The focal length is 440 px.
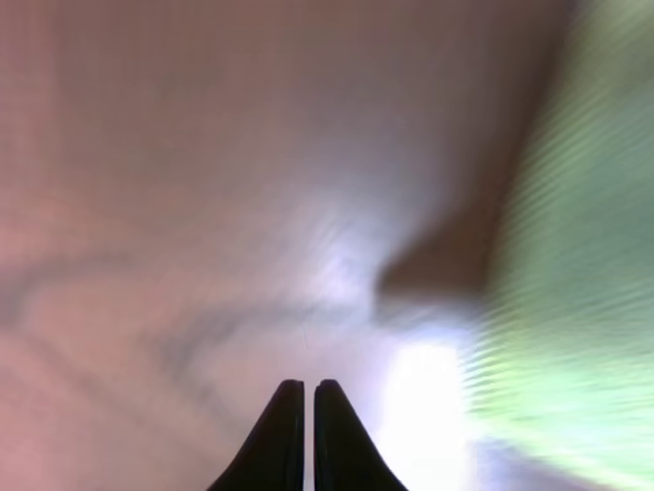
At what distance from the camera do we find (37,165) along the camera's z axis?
0.483 ft

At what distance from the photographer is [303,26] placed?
108mm

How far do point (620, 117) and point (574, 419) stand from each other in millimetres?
72

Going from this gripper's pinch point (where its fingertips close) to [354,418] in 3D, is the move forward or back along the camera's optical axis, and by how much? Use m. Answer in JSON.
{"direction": "back", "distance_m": 0.020}

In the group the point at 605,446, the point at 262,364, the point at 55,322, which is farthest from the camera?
the point at 55,322

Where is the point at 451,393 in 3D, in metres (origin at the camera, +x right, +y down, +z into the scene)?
(0.033, 0.040, 0.121)

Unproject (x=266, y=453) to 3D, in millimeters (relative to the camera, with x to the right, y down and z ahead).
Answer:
(-9, 30, 62)

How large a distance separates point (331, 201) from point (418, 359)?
49mm

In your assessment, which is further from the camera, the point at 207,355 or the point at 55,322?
the point at 55,322

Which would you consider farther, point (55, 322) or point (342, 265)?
point (55, 322)

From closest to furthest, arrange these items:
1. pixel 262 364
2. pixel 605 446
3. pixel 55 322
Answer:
pixel 605 446
pixel 262 364
pixel 55 322

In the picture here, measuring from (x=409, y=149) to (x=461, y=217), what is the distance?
2.1 centimetres

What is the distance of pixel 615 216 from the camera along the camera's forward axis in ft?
0.32

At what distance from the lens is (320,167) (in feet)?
0.38

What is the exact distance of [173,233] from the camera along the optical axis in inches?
5.38

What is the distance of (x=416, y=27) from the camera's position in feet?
0.33

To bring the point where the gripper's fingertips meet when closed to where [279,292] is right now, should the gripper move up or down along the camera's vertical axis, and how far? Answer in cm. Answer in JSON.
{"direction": "up", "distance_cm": 2.0}

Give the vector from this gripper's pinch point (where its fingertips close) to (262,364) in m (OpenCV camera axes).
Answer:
(-0.015, 0.004, 0.044)

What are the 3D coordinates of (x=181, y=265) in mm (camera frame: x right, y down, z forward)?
(-46, 6, 139)

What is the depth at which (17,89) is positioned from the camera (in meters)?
0.14

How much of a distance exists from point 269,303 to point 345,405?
0.187 feet

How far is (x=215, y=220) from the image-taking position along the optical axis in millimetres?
130

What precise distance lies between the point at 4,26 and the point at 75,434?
0.16 m

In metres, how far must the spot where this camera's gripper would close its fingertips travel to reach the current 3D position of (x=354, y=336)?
0.04

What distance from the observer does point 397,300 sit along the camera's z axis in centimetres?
11.9

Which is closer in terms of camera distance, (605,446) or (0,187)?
(605,446)

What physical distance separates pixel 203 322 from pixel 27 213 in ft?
0.26
